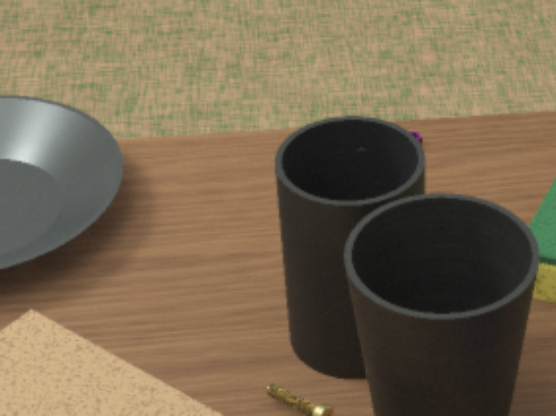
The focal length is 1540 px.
For the cup seen at x=441, y=358 versus the bolt seen at x=305, y=407, closer to the camera is the cup.
The camera's distance to the mug seen at x=325, y=226 comes out to 670 millimeters.
From the viewpoint of this photo, point x=431, y=101 is 2089 millimeters away.
The camera's distance to point x=50, y=377 comes out to 685 millimeters.
The front-to-back separation from point x=513, y=295 back to point x=42, y=352 is 101 millimeters.
Seen from the camera, point x=55, y=104 lies at a depth of 877 millimeters.
From the camera's viewpoint, the closer of point x=252, y=228 and point x=446, y=309 is point x=446, y=309.
